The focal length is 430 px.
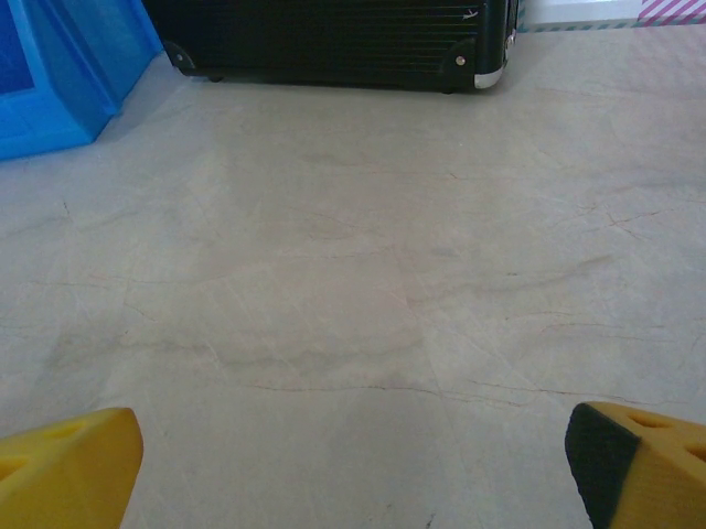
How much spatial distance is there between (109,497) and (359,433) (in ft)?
0.32

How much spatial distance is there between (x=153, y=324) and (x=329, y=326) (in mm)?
93

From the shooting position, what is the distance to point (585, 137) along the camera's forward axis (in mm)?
255

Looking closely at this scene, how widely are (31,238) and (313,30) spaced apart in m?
0.24

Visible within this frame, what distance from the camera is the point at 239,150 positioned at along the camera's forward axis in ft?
1.03

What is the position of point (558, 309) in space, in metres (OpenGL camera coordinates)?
(0.090, -0.018, -0.184)

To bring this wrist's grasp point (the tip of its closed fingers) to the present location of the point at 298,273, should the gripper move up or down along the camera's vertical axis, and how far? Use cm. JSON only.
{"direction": "up", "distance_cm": 3.1}

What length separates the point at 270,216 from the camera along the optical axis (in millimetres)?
260

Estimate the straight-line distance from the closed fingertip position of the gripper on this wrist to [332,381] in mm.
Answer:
90

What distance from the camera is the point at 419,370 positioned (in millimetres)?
177

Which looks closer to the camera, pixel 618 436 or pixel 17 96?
pixel 618 436

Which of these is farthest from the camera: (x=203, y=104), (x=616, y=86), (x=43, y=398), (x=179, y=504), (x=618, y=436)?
(x=203, y=104)

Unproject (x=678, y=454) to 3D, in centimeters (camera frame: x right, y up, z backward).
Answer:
(5.2, -2.9, -6.7)

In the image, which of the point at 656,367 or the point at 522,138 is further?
the point at 522,138

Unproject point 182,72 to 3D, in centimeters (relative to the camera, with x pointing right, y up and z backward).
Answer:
(-15.4, 18.0, -40.0)

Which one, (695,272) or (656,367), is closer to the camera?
(656,367)

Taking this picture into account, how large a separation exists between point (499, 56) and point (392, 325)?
19.6 cm

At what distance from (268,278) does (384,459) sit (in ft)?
0.36

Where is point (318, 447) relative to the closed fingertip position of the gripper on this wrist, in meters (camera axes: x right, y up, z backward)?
(-0.013, -0.034, -0.072)

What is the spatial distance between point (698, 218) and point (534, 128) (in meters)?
0.10

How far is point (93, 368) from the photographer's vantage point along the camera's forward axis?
21.0 centimetres

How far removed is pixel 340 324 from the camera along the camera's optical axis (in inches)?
7.85

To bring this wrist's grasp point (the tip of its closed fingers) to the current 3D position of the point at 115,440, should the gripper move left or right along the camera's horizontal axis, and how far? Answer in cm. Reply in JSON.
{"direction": "left", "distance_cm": 4.7}

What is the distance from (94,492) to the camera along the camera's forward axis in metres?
0.08

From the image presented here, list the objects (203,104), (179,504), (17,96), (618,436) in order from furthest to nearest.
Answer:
(203,104)
(17,96)
(179,504)
(618,436)

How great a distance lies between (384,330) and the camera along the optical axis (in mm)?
193

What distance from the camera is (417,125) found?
29.5 cm
